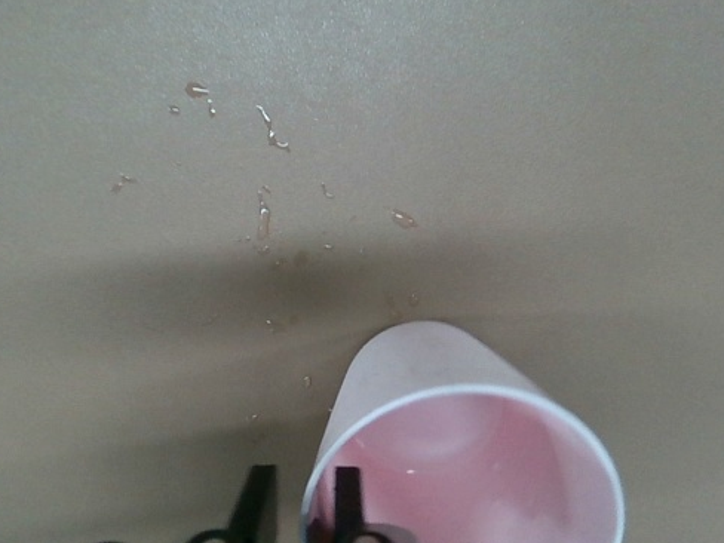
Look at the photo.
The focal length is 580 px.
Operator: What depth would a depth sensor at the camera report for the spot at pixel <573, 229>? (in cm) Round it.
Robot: 20
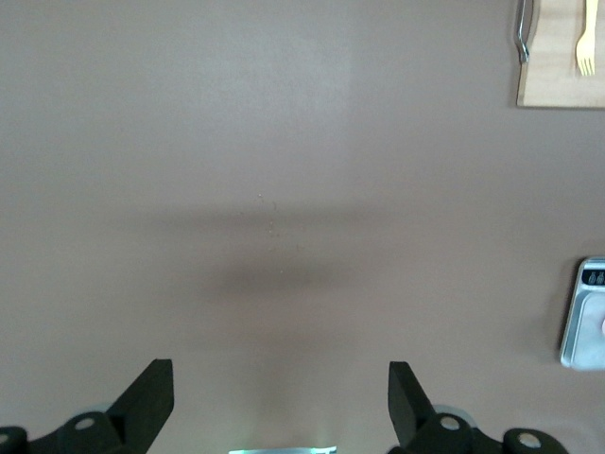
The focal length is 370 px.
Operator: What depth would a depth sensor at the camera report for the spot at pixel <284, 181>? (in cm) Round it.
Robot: 53
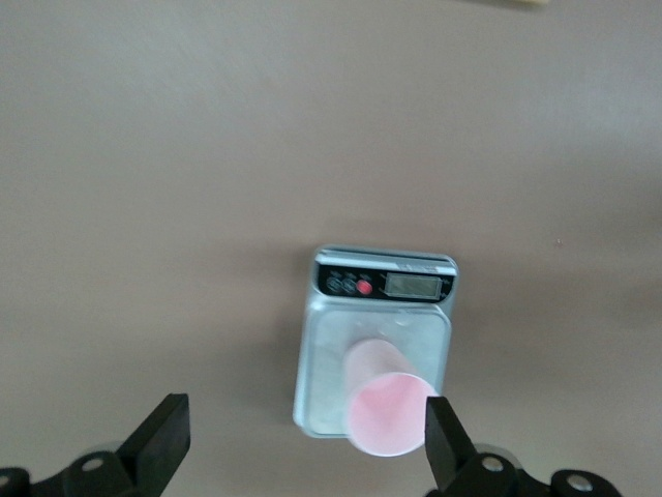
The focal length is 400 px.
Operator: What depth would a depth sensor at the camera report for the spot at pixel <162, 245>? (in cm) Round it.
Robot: 37
